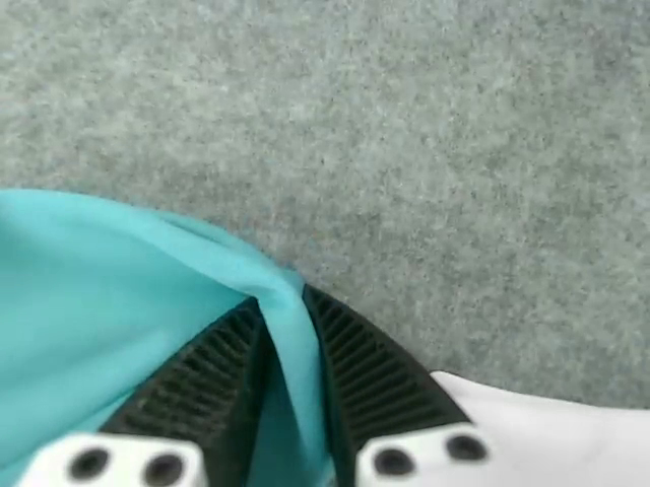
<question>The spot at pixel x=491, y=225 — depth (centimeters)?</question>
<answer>Approx. 14.6cm.</answer>
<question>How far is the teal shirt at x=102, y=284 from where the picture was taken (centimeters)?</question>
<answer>Approx. 12.5cm.</answer>
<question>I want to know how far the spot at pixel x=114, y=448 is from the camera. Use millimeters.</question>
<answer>Approx. 74mm.</answer>
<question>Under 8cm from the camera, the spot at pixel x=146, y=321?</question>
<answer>No.</answer>
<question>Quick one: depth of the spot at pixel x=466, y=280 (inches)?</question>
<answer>Approx. 5.7in.</answer>
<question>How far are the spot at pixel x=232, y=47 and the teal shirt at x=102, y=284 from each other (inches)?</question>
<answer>Approx. 3.3in.</answer>
